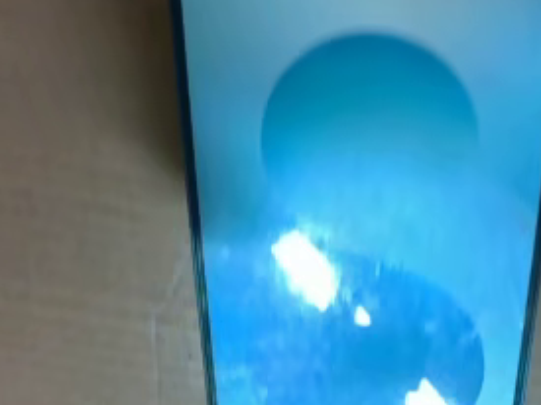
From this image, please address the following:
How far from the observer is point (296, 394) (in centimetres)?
15.0

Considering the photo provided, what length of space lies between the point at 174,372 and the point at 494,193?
0.090 m

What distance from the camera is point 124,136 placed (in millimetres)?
145

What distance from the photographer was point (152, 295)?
0.156 m

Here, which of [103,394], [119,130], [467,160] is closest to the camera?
[467,160]

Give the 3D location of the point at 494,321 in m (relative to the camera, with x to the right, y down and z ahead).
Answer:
(0.050, 0.026, 0.135)

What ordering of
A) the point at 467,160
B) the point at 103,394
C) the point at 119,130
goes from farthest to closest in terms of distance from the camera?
the point at 103,394 > the point at 119,130 > the point at 467,160

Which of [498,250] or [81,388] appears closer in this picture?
[498,250]

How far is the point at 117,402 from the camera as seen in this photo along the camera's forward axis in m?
0.168

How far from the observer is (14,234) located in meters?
0.156

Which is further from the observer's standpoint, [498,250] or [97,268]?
[97,268]

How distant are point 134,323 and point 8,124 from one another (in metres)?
0.051

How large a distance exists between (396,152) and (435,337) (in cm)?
4.4

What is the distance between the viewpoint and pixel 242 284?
14.1 centimetres

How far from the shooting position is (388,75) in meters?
0.121

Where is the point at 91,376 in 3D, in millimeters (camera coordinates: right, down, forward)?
(-43, 43, 166)

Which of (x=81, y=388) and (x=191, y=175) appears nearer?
(x=191, y=175)

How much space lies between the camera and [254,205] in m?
0.135

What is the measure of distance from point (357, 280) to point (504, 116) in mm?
46

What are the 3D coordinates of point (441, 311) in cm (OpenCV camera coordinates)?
(3.8, 2.4, 13.6)

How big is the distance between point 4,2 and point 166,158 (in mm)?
41

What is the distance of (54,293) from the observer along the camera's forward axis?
6.30 inches
